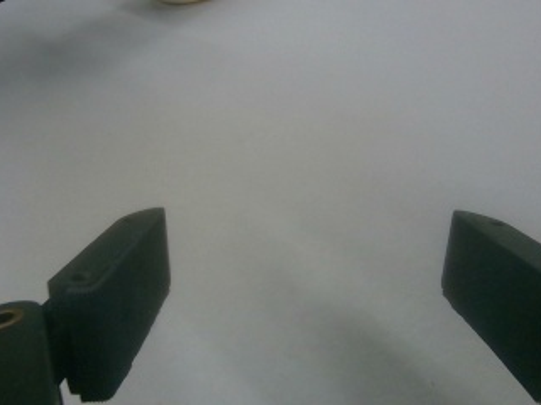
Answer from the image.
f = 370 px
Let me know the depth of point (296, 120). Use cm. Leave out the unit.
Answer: 21.7
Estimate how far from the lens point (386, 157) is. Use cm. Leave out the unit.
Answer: 18.8
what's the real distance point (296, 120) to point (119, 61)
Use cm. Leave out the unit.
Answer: 17.3
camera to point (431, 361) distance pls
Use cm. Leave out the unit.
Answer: 12.6
